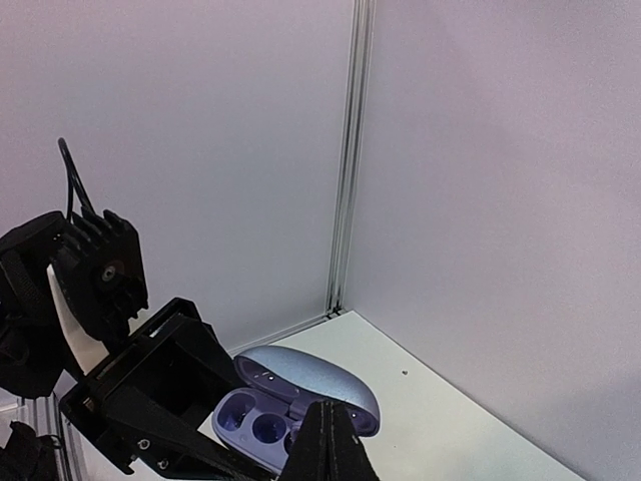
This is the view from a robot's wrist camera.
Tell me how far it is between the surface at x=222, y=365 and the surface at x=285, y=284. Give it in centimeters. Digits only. 64.5
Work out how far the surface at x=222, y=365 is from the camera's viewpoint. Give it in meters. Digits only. 0.155
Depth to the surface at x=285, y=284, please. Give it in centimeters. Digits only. 79.8
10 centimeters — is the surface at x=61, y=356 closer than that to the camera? no
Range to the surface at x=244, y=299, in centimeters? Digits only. 73.7
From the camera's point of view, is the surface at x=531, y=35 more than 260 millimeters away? yes
